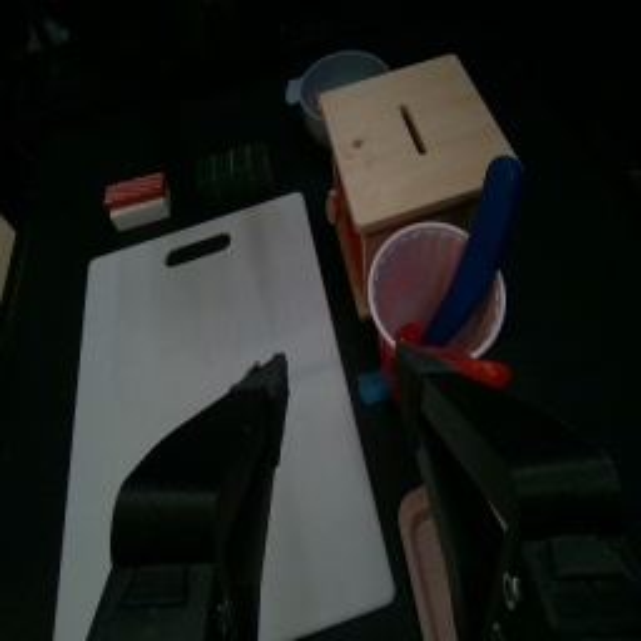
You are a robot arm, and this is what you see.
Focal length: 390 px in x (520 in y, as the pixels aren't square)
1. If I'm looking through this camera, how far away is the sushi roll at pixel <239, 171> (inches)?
19.1
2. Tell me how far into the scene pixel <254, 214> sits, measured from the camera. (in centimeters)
48.9
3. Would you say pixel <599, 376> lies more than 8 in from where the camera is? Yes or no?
Yes
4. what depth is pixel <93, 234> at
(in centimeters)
51.5
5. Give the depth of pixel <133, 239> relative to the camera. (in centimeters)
49.6
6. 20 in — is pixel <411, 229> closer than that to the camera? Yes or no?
Yes
